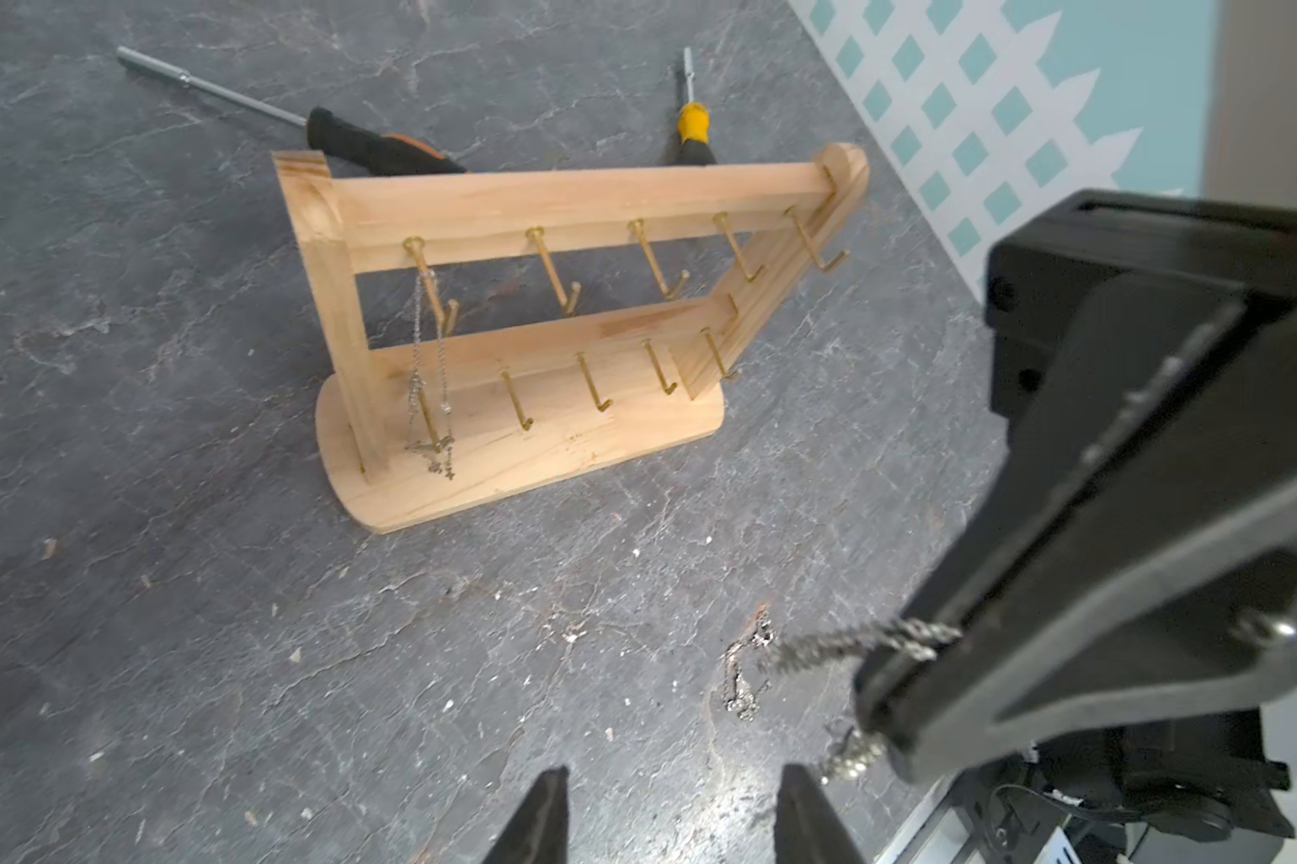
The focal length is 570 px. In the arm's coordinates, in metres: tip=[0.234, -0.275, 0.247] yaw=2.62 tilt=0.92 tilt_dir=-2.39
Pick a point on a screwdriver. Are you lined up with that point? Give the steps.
Screwdriver: pixel (391, 156)
Spot straight below the gripper: (509, 764)
Offset right in the picture ~ -0.111 m
Offset up in the picture ~ 0.321 m
Picture right, in the arm's axes = (cos(yaw), sin(yaw)) = (cos(2.62), sin(2.62)) = (-0.867, 0.498)
Picture up, in the arm's axes = (-sin(yaw), cos(yaw)) = (-0.498, -0.867)
Move = offset right * picture right + offset up * picture up = -0.111 * (-0.867, 0.498) + 0.321 * (-0.498, -0.867) = (-0.064, -0.334) m
Target = tip + move = (0.234, -0.275) + (-0.064, -0.334) = (0.170, -0.609) m
Length of the move = sqrt((-0.064)**2 + (-0.334)**2) = 0.340 m
Lined up (within 0.02 m)? 0.340 >= 0.02, so no
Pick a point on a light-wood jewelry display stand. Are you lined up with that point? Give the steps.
Light-wood jewelry display stand: pixel (559, 370)
Spot straight below the gripper: (509, 764)
Offset right in the picture ~ -0.005 m, ignoring height (the point only appears right of the landing spot because of the viewpoint)
Offset up in the picture ~ 0.170 m
Picture right, in the arm's axes = (cos(yaw), sin(yaw)) = (cos(2.62), sin(2.62)) = (-0.867, 0.498)
Picture up, in the arm's axes = (-sin(yaw), cos(yaw)) = (-0.498, -0.867)
Move = offset right * picture right + offset up * picture up = -0.005 * (-0.867, 0.498) + 0.170 * (-0.498, -0.867) = (-0.080, -0.150) m
Target = tip + move = (0.234, -0.275) + (-0.080, -0.150) = (0.154, -0.425) m
Length of the move = sqrt((-0.080)**2 + (-0.150)**2) = 0.170 m
Lined up (within 0.02 m)? 0.170 >= 0.02, so no
